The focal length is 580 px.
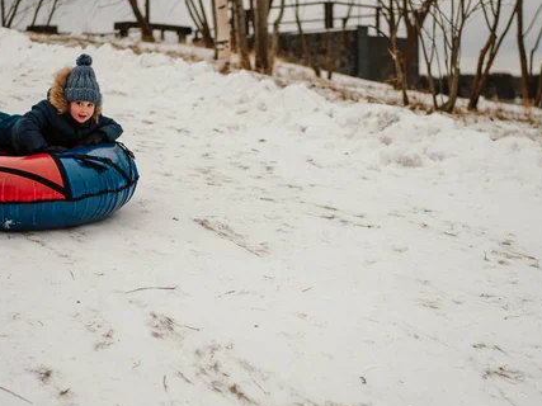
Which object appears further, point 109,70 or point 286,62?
point 286,62

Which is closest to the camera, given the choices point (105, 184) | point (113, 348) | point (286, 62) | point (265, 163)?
point (113, 348)

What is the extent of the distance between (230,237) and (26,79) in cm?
700

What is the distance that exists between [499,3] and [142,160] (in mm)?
6903

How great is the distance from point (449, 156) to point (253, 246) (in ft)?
11.7

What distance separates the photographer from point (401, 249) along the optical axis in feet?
13.1

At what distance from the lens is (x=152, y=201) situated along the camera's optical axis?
15.1ft

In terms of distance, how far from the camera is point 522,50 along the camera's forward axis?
43.3 feet

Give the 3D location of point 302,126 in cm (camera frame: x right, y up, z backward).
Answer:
(42, 102, -768)

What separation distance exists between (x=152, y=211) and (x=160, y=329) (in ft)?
6.04

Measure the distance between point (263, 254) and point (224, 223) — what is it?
616 millimetres

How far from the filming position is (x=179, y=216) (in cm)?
427

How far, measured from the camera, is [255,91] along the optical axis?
28.9ft

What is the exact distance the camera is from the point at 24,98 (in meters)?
7.93

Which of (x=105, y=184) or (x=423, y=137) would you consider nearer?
(x=105, y=184)

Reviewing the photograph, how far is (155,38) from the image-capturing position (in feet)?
62.1

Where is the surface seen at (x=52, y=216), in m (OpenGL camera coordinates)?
(-1.34, -0.08, -3.49)

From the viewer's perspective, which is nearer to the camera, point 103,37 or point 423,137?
point 423,137

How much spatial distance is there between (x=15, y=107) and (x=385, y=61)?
16.2 metres

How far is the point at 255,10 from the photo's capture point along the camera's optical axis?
460 inches

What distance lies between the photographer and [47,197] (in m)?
3.40

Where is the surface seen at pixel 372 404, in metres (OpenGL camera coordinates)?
(0.41, -0.81, -2.33)

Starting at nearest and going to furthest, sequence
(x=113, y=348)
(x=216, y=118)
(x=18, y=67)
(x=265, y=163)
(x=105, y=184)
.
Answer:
(x=113, y=348), (x=105, y=184), (x=265, y=163), (x=216, y=118), (x=18, y=67)
